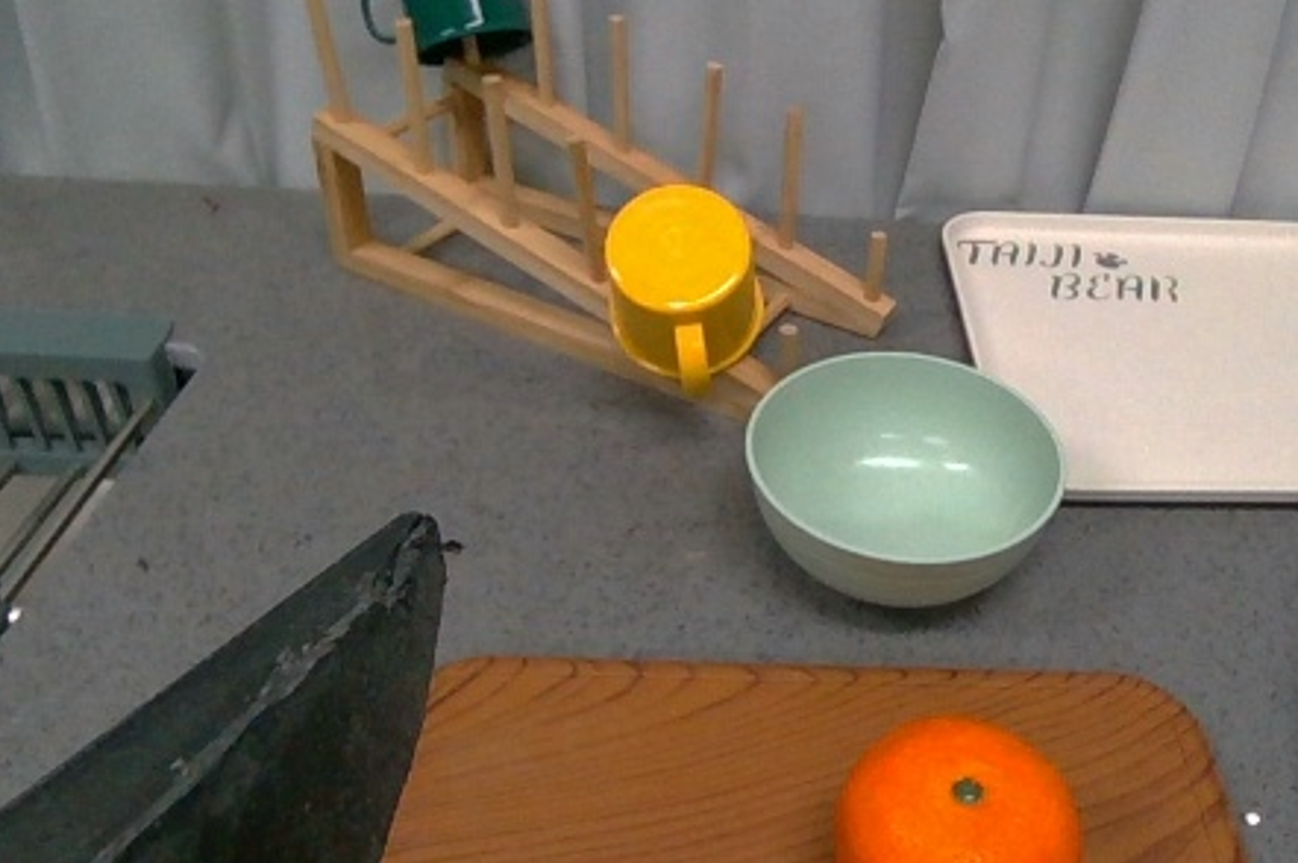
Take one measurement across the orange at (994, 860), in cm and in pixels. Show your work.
Actual span ≈ 7.0 cm
Opposite edges: (835, 860), (1082, 860)
Span in pixels = 1082 - 835 = 247 px
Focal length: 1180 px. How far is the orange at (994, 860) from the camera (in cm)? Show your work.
Depth = focal length · actual span / span in pixels = 1180 · 7.0 / 247 = 33.4 cm
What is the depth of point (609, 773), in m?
0.407
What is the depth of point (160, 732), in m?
0.071
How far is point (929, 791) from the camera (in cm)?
33.3
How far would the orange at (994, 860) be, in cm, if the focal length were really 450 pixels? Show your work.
Depth = focal length · actual span / span in pixels = 450 · 7.0 / 247 = 12.8 cm
